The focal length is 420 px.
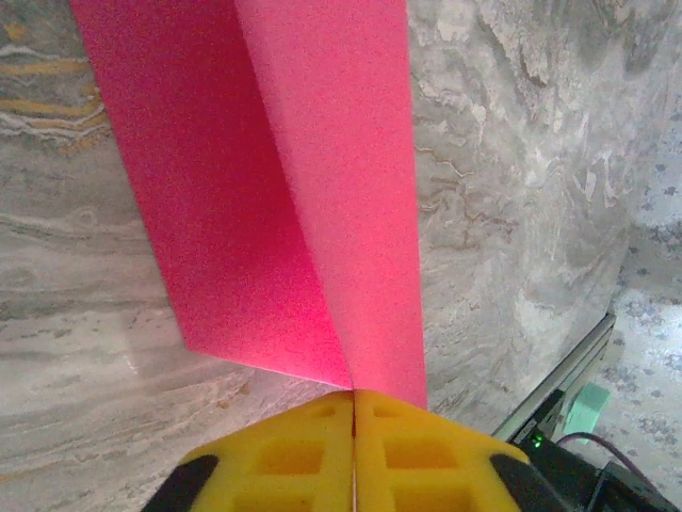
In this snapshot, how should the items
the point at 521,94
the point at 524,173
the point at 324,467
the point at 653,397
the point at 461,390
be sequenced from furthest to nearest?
the point at 653,397
the point at 461,390
the point at 524,173
the point at 521,94
the point at 324,467

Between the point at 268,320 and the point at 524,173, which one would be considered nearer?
the point at 268,320

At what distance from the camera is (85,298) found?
91mm

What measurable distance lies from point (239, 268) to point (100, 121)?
0.040 meters

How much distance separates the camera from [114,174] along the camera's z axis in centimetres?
8.8

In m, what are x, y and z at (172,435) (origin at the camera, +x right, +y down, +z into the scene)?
(-0.050, 0.052, 0.119)

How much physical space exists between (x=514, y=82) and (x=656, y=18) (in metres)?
0.222

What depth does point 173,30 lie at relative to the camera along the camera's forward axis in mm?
71

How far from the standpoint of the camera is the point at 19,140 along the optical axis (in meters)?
0.075

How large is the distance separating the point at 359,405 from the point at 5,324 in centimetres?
7.2

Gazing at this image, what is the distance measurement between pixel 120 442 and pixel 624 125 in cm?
40.7

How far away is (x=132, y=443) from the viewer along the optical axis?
111 mm

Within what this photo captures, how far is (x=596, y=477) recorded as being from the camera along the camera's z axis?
14.29 inches

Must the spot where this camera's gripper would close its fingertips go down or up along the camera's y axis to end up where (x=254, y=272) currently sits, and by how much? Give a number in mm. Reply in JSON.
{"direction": "up", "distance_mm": 32}

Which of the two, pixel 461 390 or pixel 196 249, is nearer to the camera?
pixel 196 249

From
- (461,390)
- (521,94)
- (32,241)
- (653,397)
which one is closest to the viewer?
(32,241)

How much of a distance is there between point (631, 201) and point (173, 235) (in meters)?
0.505

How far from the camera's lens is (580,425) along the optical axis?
0.560 metres

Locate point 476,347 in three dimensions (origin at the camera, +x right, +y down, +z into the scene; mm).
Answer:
(82, 57, 263)

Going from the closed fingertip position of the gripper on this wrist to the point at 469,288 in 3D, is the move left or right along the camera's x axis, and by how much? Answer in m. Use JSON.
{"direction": "right", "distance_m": 0.066}

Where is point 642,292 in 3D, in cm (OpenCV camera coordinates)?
(42.4, 5.2, 59.3)

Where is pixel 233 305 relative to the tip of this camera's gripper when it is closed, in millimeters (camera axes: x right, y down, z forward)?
(-28, -23, 6)

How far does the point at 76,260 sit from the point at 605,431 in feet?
2.667

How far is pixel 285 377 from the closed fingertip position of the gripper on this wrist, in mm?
58

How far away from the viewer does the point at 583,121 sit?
273 mm

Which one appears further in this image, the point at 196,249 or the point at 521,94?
the point at 521,94

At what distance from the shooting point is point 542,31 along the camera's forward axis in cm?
19.9
